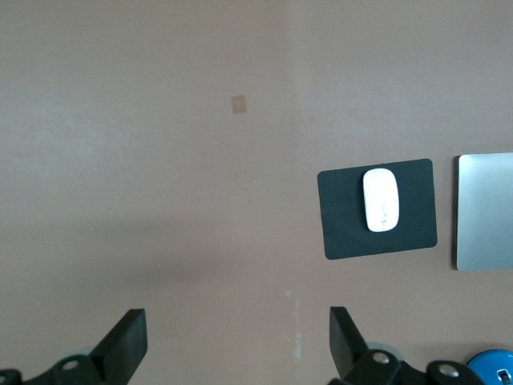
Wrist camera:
1. Tell me the width of the mouse at pixel <380, 184> in the real world. Report lengths in m.
0.060 meters.
2. What is the longest measurement of the mouse at pixel <380, 184> in m?
0.112 meters.
3. How far does the camera sit from the mouse at pixel <380, 184> in m?
0.546 meters.
